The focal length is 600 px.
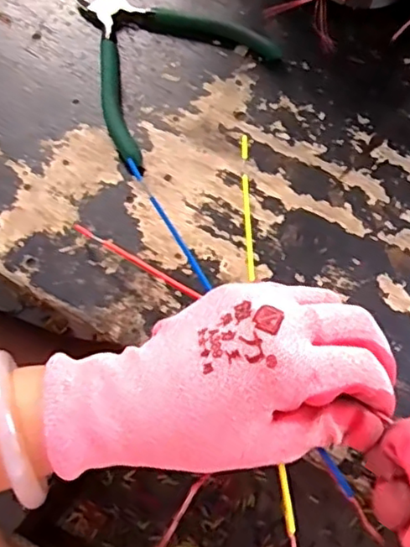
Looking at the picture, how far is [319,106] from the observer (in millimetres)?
398

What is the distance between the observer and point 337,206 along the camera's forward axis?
37.6 centimetres

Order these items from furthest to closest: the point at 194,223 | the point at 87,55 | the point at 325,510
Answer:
the point at 325,510, the point at 87,55, the point at 194,223

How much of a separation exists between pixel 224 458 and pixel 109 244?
15.7 cm

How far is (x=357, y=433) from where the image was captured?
281 mm

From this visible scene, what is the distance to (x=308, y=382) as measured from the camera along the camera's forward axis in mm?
257

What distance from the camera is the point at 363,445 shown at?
0.281 metres

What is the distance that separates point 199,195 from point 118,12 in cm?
15.4

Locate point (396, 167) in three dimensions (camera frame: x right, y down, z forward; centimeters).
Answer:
(12.6, -7.0, 38.3)

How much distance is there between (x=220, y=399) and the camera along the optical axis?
25.8cm

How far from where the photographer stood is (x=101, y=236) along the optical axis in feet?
1.239

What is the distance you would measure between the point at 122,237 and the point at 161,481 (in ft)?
1.917

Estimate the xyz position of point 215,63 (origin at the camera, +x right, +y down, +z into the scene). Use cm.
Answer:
(0.7, -15.0, 41.4)

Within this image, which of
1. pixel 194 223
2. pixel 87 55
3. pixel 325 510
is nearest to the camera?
pixel 194 223

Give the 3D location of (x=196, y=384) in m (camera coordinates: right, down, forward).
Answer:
(-0.003, 0.045, 0.263)

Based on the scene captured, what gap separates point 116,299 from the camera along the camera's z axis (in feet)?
1.187

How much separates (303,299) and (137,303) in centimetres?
11.9

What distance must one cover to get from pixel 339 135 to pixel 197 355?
0.198 meters

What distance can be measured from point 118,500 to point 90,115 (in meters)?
0.621

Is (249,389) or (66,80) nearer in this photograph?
(249,389)

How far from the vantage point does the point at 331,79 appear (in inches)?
15.95

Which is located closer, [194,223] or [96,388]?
[96,388]

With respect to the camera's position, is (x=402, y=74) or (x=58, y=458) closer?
(x=58, y=458)
